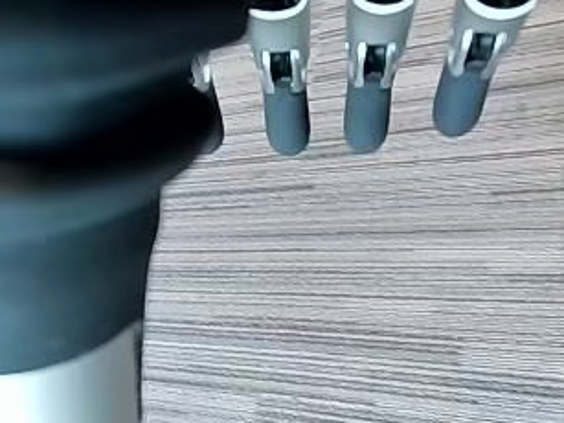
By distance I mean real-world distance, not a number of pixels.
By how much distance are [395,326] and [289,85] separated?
0.54 metres

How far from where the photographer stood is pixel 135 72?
50 millimetres

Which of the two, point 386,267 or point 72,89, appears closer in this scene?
point 72,89

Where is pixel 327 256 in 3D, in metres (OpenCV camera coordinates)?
(0.059, 0.057, 0.723)

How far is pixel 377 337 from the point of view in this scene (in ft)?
2.16

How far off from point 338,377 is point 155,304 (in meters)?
0.29

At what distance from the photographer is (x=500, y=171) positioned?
0.67 metres

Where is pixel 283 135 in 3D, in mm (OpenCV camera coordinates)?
(1, -24, 183)

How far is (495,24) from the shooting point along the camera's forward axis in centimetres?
14.2

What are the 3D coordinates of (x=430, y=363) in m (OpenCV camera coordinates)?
(0.163, 0.165, 0.624)

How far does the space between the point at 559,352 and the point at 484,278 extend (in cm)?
10.4

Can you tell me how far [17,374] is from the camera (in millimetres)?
60

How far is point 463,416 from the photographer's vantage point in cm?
59.1

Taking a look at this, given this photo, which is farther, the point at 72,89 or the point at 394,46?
the point at 394,46

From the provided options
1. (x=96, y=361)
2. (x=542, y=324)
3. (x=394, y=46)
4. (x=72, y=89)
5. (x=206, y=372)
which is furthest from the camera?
(x=206, y=372)

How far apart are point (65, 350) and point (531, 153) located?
68.0cm

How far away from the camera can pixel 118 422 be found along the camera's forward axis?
0.08m

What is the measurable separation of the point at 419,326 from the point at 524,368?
11.2cm

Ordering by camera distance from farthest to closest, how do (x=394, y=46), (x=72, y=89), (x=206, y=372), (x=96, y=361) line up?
(x=206, y=372), (x=394, y=46), (x=96, y=361), (x=72, y=89)

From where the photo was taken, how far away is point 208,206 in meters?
0.83

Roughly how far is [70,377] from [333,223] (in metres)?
0.68

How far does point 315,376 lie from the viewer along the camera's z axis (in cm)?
67.2

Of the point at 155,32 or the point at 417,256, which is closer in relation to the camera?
the point at 155,32
